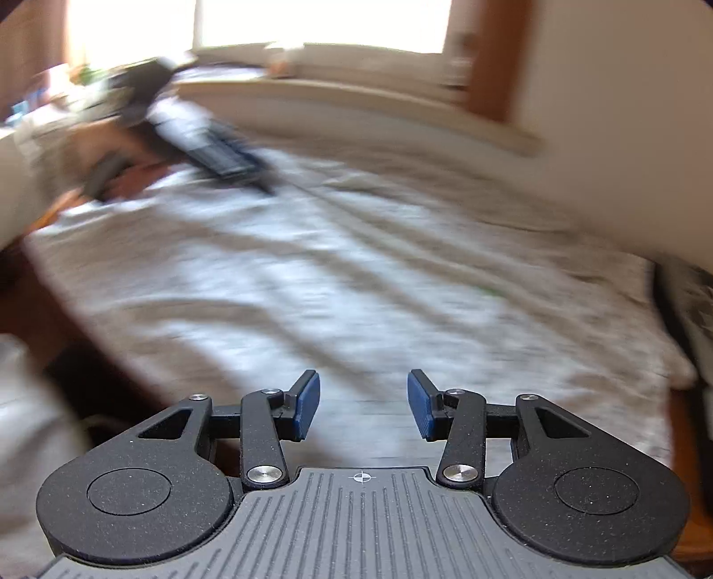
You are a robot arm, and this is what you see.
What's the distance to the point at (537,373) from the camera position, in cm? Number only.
21.5
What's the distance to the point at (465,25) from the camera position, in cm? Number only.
35.7
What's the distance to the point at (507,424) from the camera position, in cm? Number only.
8.2
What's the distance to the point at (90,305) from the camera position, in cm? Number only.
20.6
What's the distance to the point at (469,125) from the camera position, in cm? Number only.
36.3
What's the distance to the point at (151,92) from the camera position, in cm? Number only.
20.6
